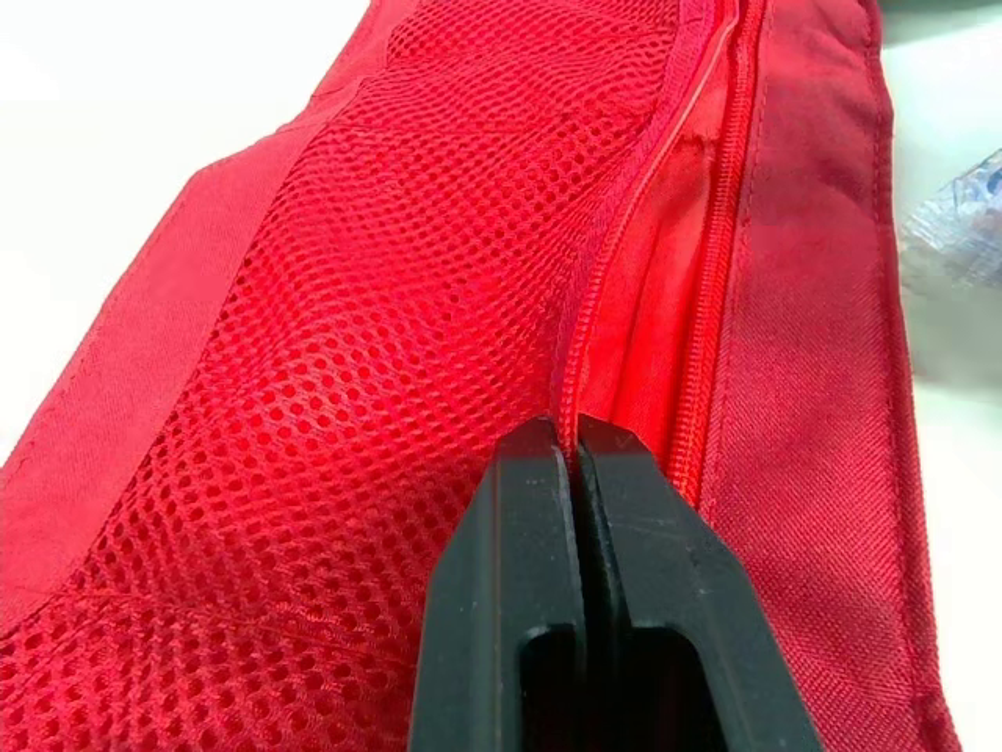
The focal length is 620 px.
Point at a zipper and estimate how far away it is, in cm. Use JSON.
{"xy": [686, 447], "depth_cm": 10.5}
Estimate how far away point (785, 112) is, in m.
0.15
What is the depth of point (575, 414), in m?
0.09
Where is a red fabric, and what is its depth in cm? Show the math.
Pixel: (461, 251)
Edges: (64, 375), (907, 375)
Span in pixels = 907 - 64 = 843 px
True span ≈ 17.7 cm
Distance = focal length × true span / span in pixels = 620 × 17.7 / 843 = 13.0 cm
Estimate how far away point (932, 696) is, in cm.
8.5
